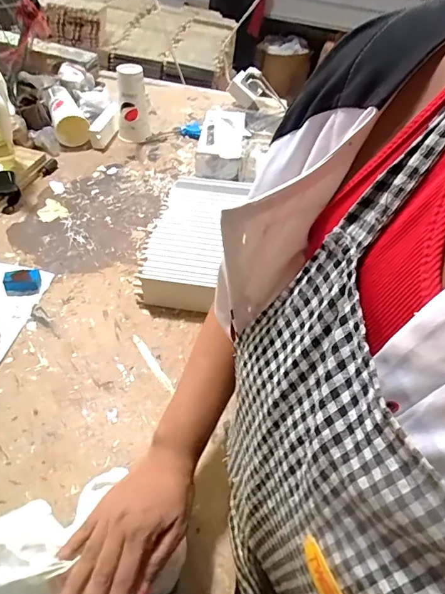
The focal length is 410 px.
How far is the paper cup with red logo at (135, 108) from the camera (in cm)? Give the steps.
Edge pixels: (127, 63), (136, 143)
Real size ≈ 20.6 cm
Size in pixels = √((136 − 127)² + (143 − 63)²) = 81 px
Depth = focal length × real size / size in pixels = 410 × 20.6 / 81 = 104.3 cm
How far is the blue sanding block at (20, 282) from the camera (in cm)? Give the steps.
Edge pixels: (2, 282), (42, 282)
Real size ≈ 6.7 cm
Size in pixels = 42 − 2 = 40 px
Depth = focal length × real size / size in pixels = 410 × 6.7 / 40 = 68.7 cm
